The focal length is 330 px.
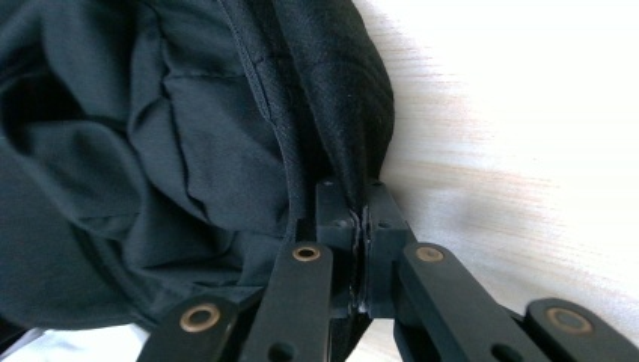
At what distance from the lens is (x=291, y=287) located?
0.06m

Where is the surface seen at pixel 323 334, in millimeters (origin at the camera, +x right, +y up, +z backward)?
(1, -24, -51)

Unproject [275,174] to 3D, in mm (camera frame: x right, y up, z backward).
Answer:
(-15, 2, -114)

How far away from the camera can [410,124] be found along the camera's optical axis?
125 mm

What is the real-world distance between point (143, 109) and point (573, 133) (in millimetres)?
154

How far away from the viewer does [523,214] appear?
0.371 ft

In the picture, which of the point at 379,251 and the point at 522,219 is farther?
the point at 522,219

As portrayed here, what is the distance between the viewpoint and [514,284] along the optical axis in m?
0.12

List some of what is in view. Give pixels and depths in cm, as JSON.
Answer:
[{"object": "black cap", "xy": [152, 136], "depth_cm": 12.8}]

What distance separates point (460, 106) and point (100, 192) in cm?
16.2

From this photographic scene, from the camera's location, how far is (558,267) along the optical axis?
0.11 metres

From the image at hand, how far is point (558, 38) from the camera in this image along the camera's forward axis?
0.322 feet

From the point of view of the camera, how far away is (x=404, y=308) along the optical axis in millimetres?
74

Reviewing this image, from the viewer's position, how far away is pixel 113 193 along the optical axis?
15.7 centimetres

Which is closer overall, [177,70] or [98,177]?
[177,70]

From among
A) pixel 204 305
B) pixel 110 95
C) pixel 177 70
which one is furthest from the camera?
pixel 110 95

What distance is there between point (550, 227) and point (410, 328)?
0.07 meters

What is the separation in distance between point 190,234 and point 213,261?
18mm
